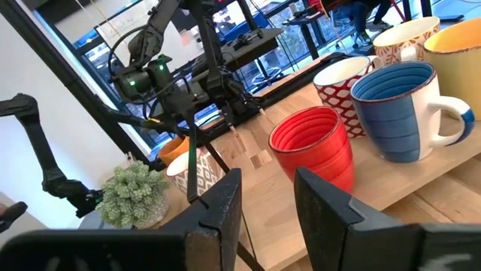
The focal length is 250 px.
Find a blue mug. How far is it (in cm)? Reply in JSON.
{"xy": [398, 101], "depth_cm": 24.5}
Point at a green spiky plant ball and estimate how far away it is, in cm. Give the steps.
Position in the image: (136, 187)
Edges: (110, 179), (152, 211)
Size in pixels = sqrt((152 - 110)**2 + (211 - 179)**2) = 53 px
Actual size ~ 11.1 cm
Depth = focal length * actual size / size in pixels = 250 * 11.1 / 53 = 52.4 cm
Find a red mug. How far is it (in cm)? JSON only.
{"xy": [301, 129], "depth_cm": 32.1}
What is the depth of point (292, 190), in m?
0.366
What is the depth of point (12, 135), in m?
2.530
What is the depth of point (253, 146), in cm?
62.9
